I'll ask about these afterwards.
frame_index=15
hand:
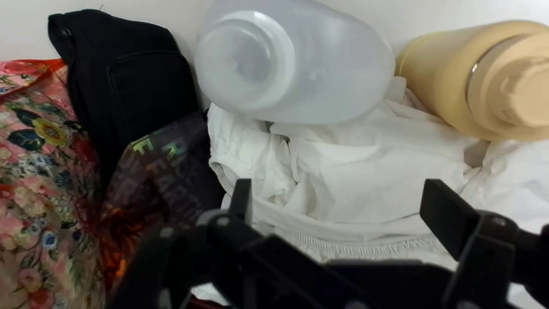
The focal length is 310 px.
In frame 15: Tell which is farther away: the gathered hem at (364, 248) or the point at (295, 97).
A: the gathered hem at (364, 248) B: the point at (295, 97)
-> A
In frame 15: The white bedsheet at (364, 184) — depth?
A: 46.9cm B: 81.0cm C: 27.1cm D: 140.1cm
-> C
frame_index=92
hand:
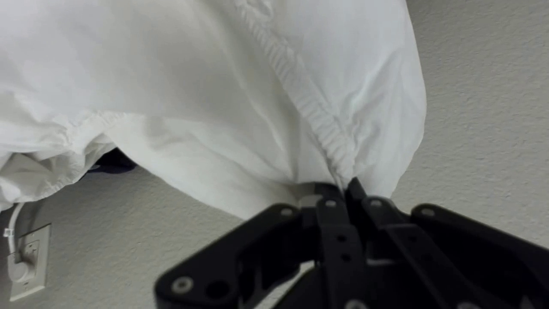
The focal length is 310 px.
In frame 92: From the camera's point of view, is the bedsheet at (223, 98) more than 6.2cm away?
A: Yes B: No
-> A
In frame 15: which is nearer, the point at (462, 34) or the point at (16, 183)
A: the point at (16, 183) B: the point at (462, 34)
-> B
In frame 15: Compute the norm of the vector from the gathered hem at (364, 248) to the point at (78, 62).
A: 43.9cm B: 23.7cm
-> A
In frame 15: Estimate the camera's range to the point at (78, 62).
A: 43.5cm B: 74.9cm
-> A
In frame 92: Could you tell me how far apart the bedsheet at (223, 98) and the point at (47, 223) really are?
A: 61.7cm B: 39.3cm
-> A
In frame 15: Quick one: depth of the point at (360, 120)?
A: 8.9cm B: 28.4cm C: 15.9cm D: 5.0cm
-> B
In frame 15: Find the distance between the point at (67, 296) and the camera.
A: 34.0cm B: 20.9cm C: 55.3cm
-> A
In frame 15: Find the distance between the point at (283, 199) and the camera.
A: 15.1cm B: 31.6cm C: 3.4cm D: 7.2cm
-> B
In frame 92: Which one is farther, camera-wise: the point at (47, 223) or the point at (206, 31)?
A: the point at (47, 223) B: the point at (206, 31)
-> A
